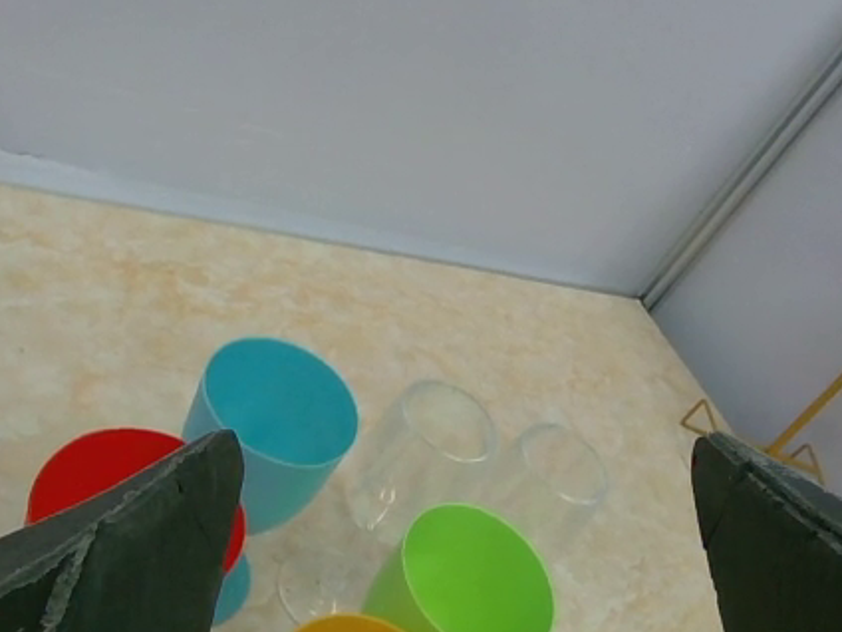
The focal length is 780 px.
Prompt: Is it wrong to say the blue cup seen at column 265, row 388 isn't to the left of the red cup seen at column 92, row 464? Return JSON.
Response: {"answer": "no"}

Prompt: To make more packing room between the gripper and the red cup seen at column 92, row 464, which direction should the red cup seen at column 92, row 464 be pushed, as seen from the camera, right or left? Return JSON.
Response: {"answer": "left"}

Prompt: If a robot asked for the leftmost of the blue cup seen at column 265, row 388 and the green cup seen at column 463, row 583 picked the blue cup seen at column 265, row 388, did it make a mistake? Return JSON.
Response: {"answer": "no"}

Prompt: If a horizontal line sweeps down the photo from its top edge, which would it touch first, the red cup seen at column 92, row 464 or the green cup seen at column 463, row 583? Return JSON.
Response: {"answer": "the red cup"}

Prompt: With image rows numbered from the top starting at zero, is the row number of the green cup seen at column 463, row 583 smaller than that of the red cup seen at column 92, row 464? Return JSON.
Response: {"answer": "no"}

